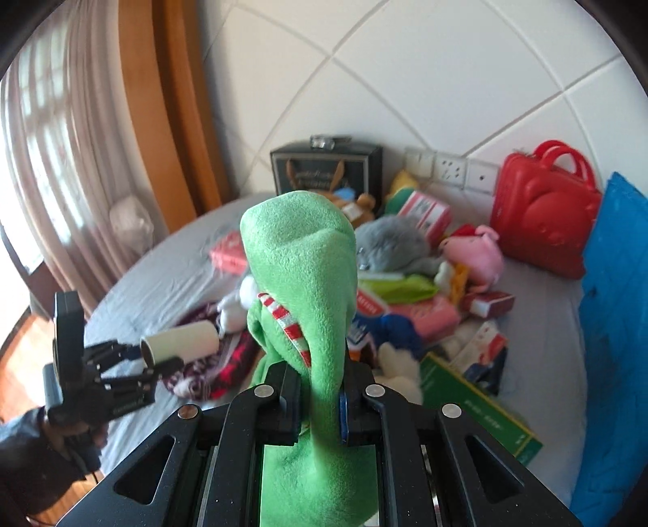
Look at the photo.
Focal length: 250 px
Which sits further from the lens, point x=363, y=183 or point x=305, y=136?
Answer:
point x=305, y=136
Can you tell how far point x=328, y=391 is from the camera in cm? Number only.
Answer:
8.5
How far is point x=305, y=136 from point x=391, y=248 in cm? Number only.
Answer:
52.7
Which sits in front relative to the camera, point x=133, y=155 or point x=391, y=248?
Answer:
point x=391, y=248
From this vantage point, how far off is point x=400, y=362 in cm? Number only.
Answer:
19.9
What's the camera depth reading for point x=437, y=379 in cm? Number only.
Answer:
21.4
